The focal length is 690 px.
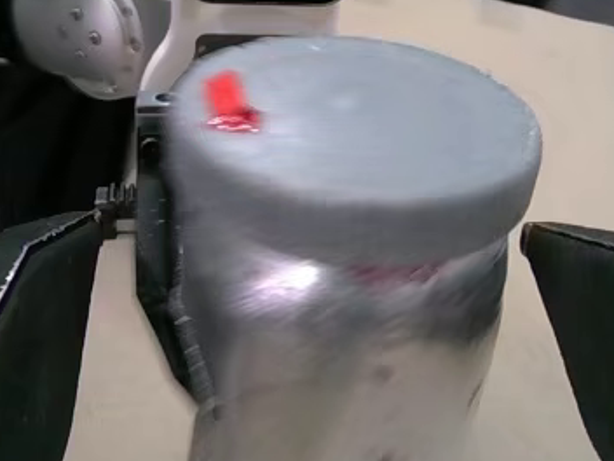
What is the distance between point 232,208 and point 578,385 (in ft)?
0.16

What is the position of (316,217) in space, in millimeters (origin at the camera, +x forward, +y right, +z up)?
(82, 1, 2)

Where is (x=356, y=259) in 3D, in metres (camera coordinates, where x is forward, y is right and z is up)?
(0.085, 0.006, -0.003)

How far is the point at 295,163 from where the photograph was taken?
8.4 cm

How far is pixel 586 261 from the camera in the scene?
3.49 inches

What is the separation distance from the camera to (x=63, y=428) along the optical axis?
84mm

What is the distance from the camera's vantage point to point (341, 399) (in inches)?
3.35

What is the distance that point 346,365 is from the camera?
83mm

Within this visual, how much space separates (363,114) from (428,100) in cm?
1.1

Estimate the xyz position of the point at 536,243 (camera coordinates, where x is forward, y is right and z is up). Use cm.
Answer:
(9.8, 3.2, -0.2)

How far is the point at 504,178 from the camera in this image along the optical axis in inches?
3.53

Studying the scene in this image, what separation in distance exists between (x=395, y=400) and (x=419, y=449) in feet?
0.04

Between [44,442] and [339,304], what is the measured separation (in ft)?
0.12

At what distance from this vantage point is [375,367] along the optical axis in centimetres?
8.4

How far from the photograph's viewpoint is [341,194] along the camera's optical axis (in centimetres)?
8.1

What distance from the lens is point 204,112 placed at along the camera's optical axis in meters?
0.09

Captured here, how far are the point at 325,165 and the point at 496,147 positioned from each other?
2.5 cm
